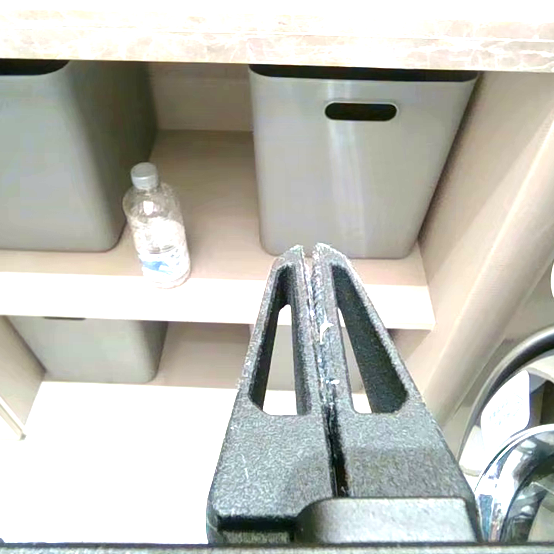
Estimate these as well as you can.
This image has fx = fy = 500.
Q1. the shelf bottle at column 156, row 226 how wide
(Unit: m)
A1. 0.070

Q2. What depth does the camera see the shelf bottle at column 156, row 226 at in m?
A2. 0.650

